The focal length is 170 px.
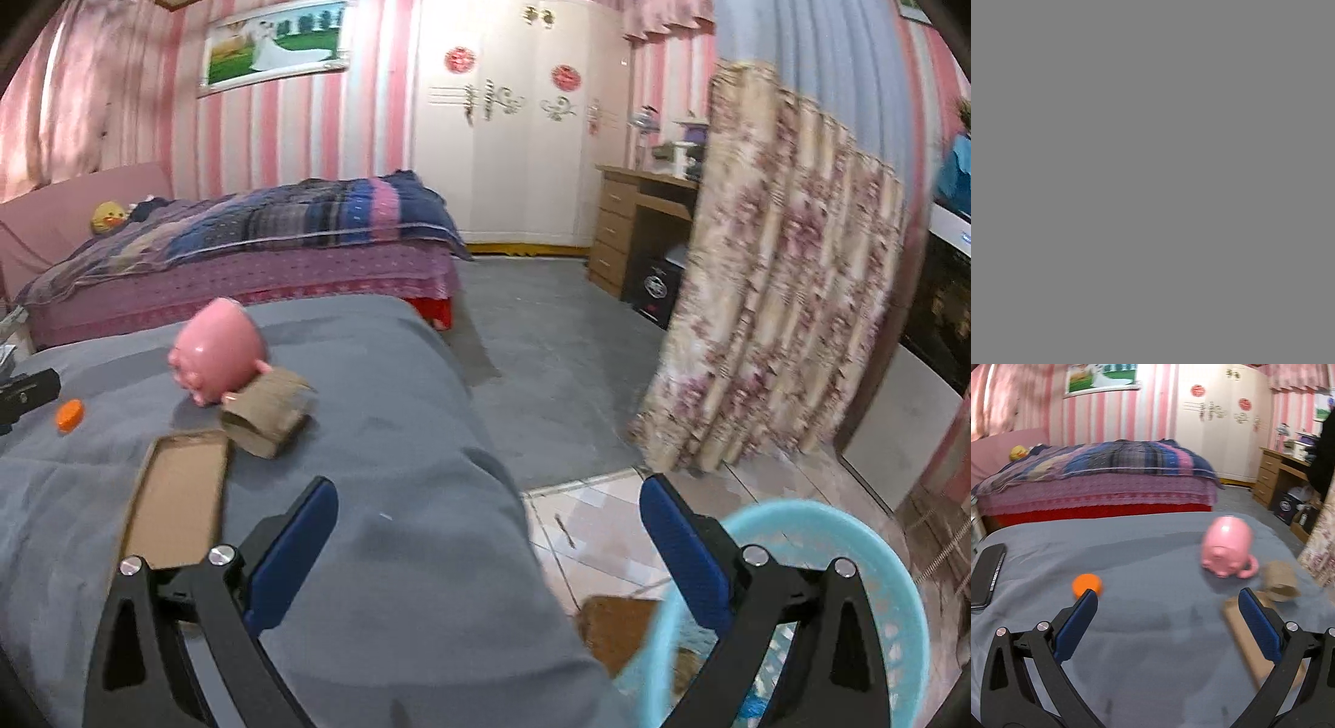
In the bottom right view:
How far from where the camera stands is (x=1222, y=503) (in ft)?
5.93

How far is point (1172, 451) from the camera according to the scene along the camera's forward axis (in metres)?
1.13

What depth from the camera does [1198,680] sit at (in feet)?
0.43

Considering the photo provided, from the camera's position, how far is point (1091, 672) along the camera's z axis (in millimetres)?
136

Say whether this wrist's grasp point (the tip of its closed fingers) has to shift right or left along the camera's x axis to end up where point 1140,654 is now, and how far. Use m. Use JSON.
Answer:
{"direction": "left", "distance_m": 0.025}

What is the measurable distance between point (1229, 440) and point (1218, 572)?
8.540 feet

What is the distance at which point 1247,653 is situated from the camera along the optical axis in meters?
0.14

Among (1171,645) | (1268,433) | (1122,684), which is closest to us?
(1122,684)

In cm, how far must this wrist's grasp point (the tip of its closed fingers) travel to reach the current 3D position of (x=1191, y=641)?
9.0

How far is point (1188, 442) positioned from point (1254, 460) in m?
1.17

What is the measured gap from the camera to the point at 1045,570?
23.8cm

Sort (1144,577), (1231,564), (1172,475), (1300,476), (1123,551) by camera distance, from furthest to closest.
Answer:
(1300,476)
(1172,475)
(1123,551)
(1144,577)
(1231,564)

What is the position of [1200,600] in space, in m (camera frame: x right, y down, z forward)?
(0.062, 0.072, 0.214)

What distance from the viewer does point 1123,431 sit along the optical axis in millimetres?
2421

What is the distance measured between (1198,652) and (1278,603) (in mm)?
144

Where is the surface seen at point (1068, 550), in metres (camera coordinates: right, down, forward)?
(-0.146, 0.008, 0.277)

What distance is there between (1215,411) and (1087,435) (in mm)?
2086

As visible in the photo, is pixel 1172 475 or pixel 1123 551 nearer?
pixel 1123 551

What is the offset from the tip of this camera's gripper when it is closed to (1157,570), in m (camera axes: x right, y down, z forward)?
(-0.004, 0.005, 0.127)

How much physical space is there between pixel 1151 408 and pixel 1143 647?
10.242 feet

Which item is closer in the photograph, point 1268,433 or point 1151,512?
point 1151,512

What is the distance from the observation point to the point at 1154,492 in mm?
1072

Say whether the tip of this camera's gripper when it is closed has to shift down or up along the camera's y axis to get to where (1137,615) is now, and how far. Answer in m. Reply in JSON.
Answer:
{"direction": "down", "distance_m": 0.052}

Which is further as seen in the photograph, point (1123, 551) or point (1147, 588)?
point (1123, 551)

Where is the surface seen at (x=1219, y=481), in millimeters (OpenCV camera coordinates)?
(436, -429, 1042)

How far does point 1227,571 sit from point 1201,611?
0.242 ft

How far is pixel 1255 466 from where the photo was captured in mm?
2251
